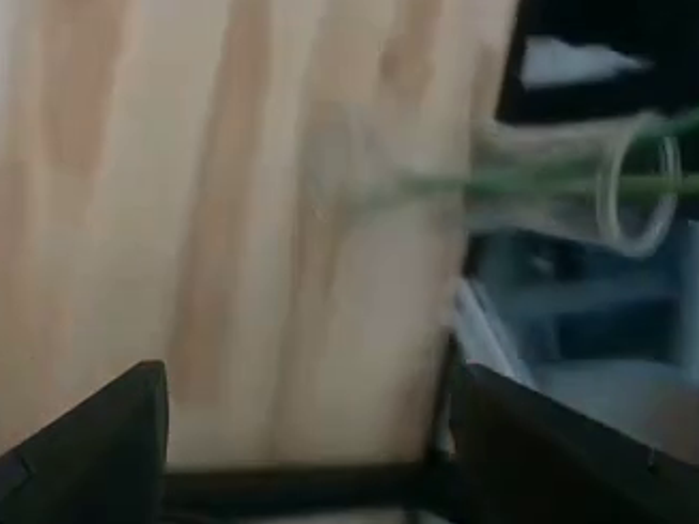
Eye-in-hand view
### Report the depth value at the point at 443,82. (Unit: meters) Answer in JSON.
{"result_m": 0.364}

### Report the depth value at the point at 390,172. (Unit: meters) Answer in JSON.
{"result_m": 0.350}

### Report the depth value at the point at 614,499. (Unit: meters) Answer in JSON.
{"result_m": 0.070}

